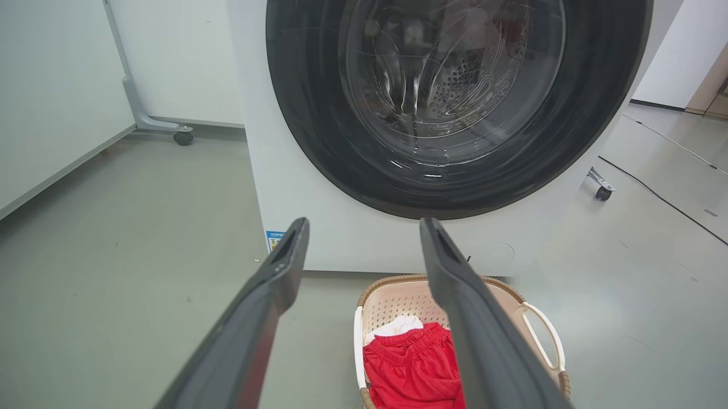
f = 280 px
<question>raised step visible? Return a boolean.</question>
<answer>false</answer>
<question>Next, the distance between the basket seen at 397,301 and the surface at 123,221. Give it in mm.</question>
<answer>801 mm</answer>
